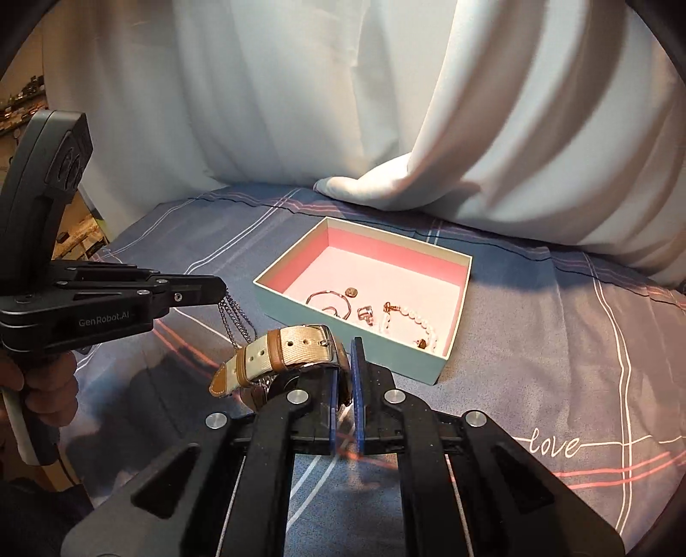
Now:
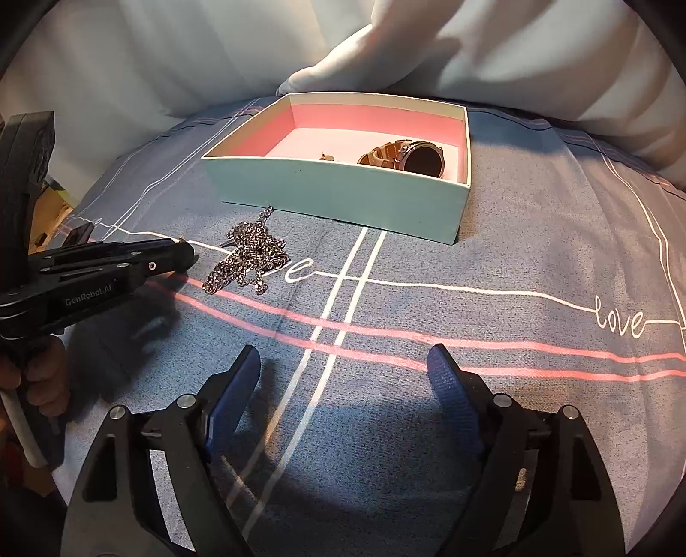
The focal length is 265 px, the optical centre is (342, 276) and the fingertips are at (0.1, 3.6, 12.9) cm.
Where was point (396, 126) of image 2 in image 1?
[411, 264]
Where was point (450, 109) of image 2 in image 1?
[458, 257]
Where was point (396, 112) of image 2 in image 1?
[412, 253]
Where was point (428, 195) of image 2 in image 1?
[417, 358]
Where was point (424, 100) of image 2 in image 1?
[437, 246]
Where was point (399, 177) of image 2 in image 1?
[397, 345]
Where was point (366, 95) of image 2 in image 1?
[389, 234]
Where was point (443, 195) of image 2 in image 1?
[428, 361]
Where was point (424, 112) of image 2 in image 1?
[436, 257]
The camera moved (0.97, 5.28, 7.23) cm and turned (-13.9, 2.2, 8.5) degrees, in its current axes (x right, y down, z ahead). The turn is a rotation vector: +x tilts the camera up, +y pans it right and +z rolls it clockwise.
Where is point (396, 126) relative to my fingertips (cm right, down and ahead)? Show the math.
Same point in image 1: (411, 264)
Lens distortion: too large to triangulate
Depth by eye ≈ 24.1 cm
Right of the camera ≈ 5.7 cm
Down from the camera ≈ -15.8 cm
Offset = (right, down, depth) − fingertips = (5.7, -15.8, 24.1) − (0.1, 3.6, 12.9) = (5.6, -19.4, 11.2) cm
Is that point where the fingertips would close? no
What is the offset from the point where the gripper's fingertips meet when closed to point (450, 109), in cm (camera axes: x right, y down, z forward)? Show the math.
Same point in image 1: (458, 257)
Lens distortion: too large to triangulate
Depth by eye ≈ 20.2 cm
Right of the camera ≈ 10.4 cm
Down from the camera ≈ -16.1 cm
Offset = (right, down, depth) − fingertips = (10.4, -16.1, 20.2) − (0.1, 3.6, 12.9) = (10.3, -19.7, 7.3) cm
Is that point where the fingertips would close? no
